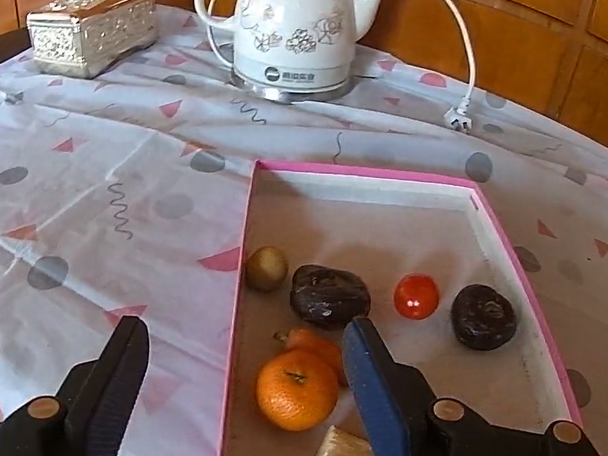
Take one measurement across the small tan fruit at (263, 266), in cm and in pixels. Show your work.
Physical size ≈ 2.4 cm
Edges: (251, 254), (280, 284)
Size in the image = √((280 - 251)² + (284 - 254)²) = 42 px
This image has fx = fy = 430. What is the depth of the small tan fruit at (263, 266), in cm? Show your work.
Distance from the camera = focal length · physical size / size in the image = 430 · 2.4 / 42 = 24.6 cm
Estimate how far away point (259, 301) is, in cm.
25.2
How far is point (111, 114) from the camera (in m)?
0.442
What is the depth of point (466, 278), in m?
0.271
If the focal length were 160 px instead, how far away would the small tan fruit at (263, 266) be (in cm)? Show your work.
Distance from the camera = focal length · physical size / size in the image = 160 · 2.4 / 42 = 9.1 cm
